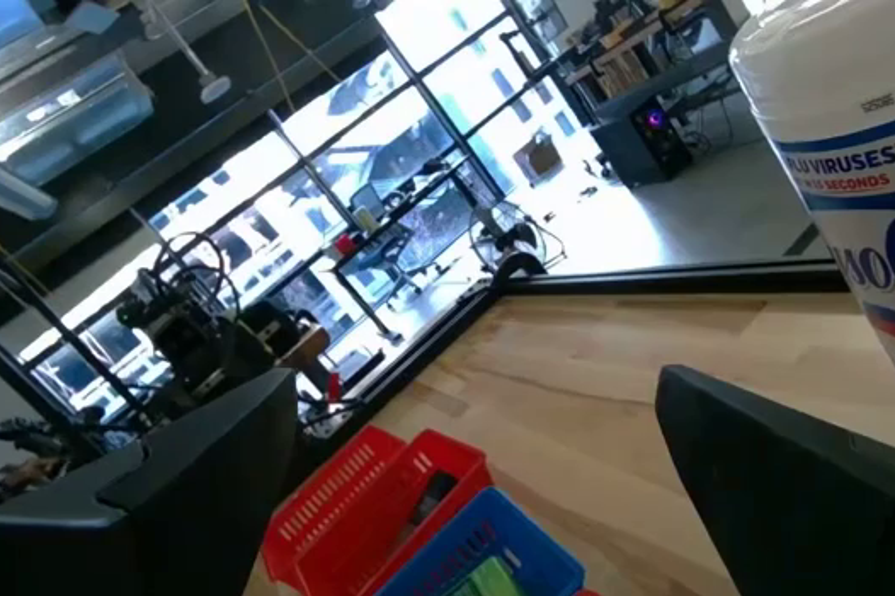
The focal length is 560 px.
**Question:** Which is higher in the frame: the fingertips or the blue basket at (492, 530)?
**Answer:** the fingertips

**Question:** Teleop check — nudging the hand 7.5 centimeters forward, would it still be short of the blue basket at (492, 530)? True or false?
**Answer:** true

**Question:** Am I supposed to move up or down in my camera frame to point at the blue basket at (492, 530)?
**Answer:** down

